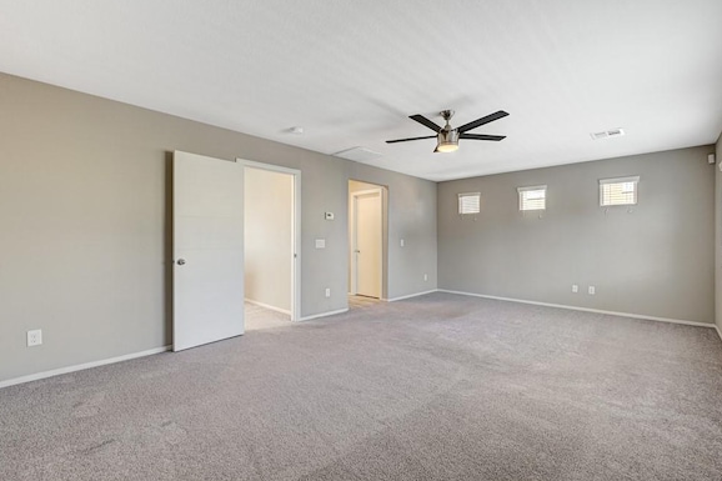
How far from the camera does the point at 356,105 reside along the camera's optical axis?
11.1ft

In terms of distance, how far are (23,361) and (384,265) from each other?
4998 mm

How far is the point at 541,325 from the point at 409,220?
3246 mm

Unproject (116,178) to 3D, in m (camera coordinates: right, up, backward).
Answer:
(-2.41, 0.62, -3.40)

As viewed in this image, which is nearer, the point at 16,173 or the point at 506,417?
the point at 506,417

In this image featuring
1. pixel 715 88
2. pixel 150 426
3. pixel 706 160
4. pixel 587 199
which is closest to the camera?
pixel 150 426

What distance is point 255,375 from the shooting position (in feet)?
10.0

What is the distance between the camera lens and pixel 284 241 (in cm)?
556

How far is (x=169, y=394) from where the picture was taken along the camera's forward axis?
2699mm

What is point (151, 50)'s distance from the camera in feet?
8.03

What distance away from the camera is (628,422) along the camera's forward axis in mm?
2208

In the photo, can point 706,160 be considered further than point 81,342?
Yes

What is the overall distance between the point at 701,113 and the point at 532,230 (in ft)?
10.0

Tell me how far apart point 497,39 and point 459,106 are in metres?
1.13

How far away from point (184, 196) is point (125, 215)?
0.56 m

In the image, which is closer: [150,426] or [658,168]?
[150,426]

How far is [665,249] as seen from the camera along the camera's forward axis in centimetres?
485

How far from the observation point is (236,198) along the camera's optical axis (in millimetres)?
4185

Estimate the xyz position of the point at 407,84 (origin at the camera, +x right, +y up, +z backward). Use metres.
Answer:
(0.41, 1.35, -2.89)

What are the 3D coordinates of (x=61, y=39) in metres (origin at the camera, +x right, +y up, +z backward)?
(-2.02, 1.36, -2.33)

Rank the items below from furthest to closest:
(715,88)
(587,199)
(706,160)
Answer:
(587,199) → (706,160) → (715,88)

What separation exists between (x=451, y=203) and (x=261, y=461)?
6488mm

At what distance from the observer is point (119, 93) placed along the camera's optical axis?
10.5 ft
